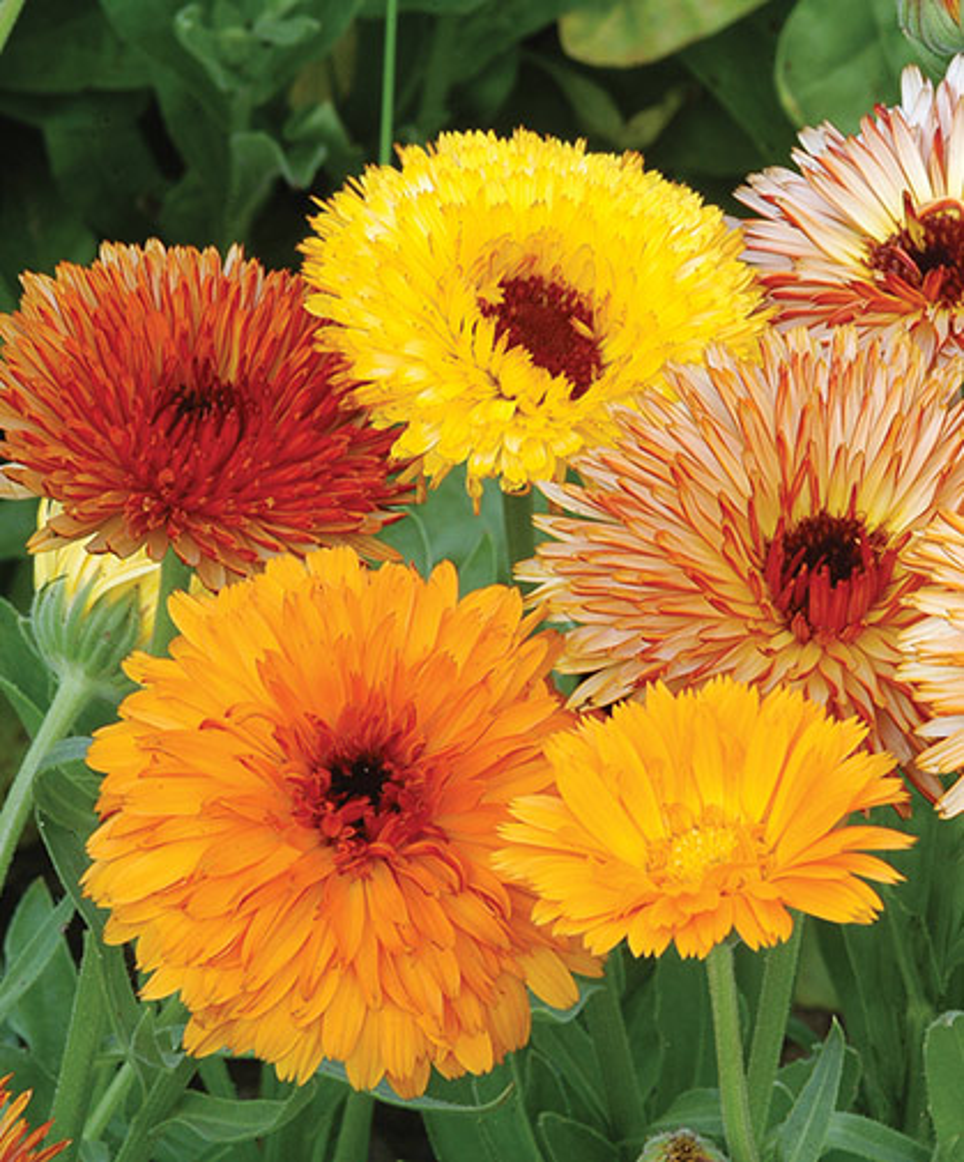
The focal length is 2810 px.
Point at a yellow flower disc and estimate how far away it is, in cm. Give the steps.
Position in the image: (521, 295)
Endpoints: (309, 309), (751, 277)
Apparent size = √((751 - 309)² + (309 - 277)²) = 443 px
Physical size ≈ 6.4 cm
Distance from the camera = focal length · physical size / apparent size = 2810 · 6.4 / 443 = 40.6 cm
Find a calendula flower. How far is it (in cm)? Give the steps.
Position in the image: (334, 820)
Endpoints: (316, 553), (353, 1082)
Apparent size = √((353 - 316)² + (1082 - 553)²) = 530 px
Physical size ≈ 6.7 cm
Distance from the camera = focal length · physical size / apparent size = 2810 · 6.7 / 530 = 35.5 cm
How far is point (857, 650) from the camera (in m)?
0.365
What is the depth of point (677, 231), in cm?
41.6
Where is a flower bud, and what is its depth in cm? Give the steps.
Position in the image: (100, 574)
Endpoints: (37, 525), (155, 604)
Apparent size = √((155 - 37)² + (604 - 525)²) = 142 px
Physical size ≈ 2.1 cm
Distance from the camera = focal length · physical size / apparent size = 2810 · 2.1 / 142 = 41.6 cm
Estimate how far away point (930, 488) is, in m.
0.375
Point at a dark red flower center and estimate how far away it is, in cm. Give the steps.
Position in the image: (360, 788)
Endpoints: (284, 737), (426, 834)
Apparent size = √((426 - 284)² + (834 - 737)²) = 172 px
Physical size ≈ 2.2 cm
Distance from the camera = focal length · physical size / apparent size = 2810 · 2.2 / 172 = 35.9 cm
